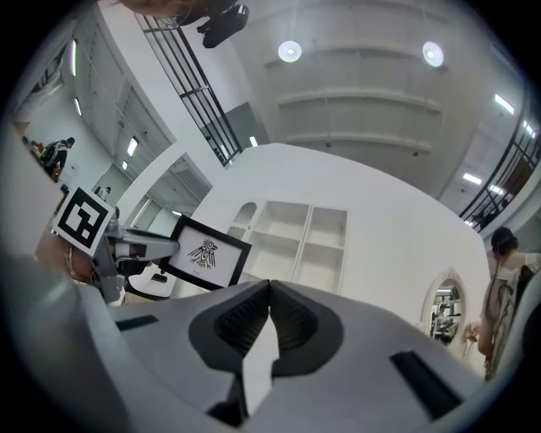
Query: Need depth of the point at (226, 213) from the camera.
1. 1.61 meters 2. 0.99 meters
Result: 1. 1.61 meters
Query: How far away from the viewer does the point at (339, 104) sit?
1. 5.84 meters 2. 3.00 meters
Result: 2. 3.00 meters
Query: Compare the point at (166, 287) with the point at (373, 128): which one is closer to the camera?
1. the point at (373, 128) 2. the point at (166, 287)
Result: 2. the point at (166, 287)
